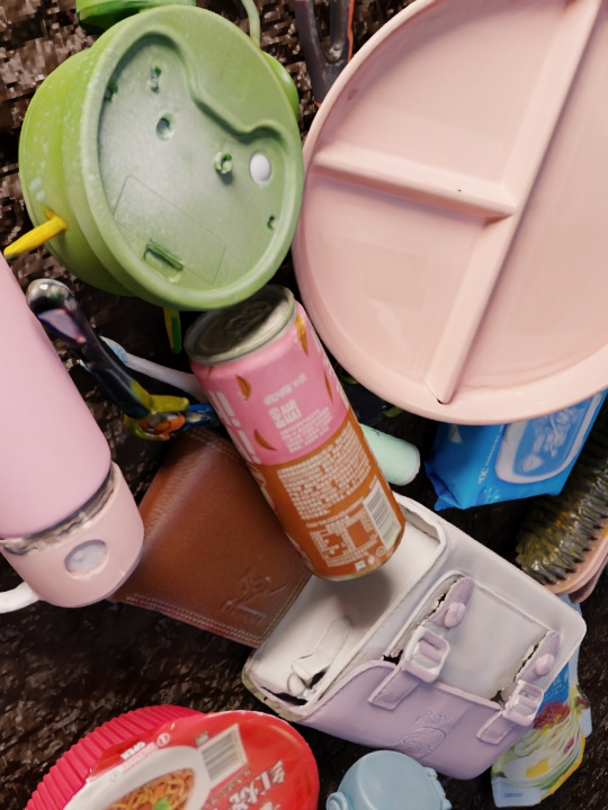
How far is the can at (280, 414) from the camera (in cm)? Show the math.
Edge pixels: (231, 305), (366, 574)
Physical size ≈ 14.4 cm
Size in the image = √((366 - 231)² + (574 - 305)²) = 301 px
Focal length ≈ 1030 px
Depth = focal length × physical size / size in the image = 1030 × 14.4 / 301 = 49.3 cm
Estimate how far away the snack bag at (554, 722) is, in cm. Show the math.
Edge pixels: (576, 651), (495, 805)
Physical size ≈ 13.3 cm
Size in the image = √((576 - 495)² + (805 - 651)²) = 174 px
Depth = focal length × physical size / size in the image = 1030 × 13.3 / 174 = 78.7 cm
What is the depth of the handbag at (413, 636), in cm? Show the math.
Edge pixels: (307, 581), (528, 729)
Physical size ≈ 16.4 cm
Size in the image = √((528 - 307)² + (729 - 581)²) = 266 px
Depth = focal length × physical size / size in the image = 1030 × 16.4 / 266 = 63.5 cm
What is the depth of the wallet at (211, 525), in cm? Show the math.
Edge pixels: (231, 443), (172, 618)
Physical size ≈ 9.8 cm
Size in the image = √((231 - 172)² + (618 - 443)²) = 185 px
Depth = focal length × physical size / size in the image = 1030 × 9.8 / 185 = 54.6 cm
